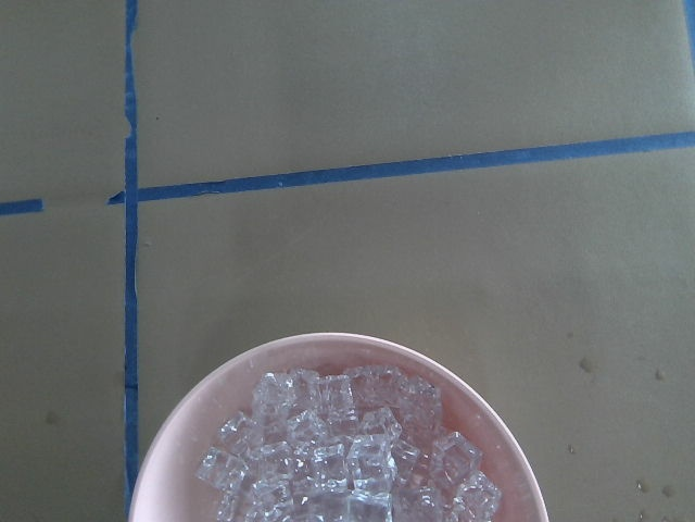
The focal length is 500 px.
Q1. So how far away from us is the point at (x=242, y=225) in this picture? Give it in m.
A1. About 0.364 m

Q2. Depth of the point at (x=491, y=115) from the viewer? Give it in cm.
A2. About 35.1 cm

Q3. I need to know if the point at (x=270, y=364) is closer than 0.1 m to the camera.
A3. No

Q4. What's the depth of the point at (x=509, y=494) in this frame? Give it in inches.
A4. About 10.2 in

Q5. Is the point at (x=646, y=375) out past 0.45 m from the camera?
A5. No

